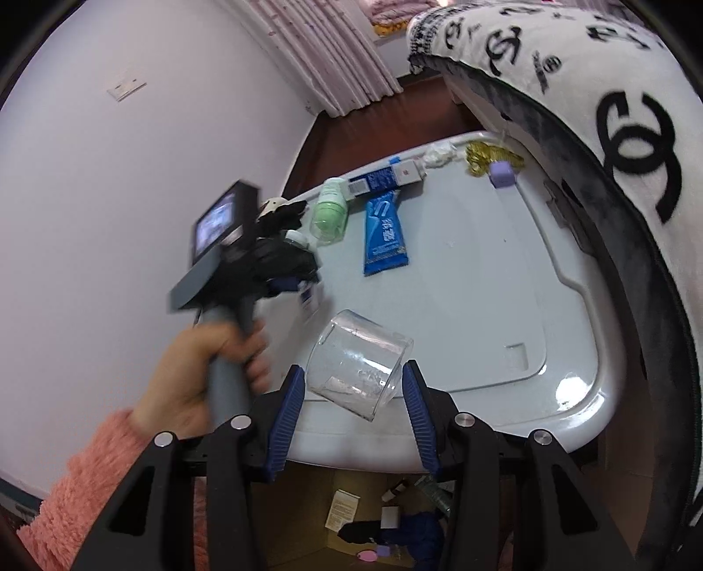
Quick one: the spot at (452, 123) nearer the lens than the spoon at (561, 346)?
Can't see any spoon.
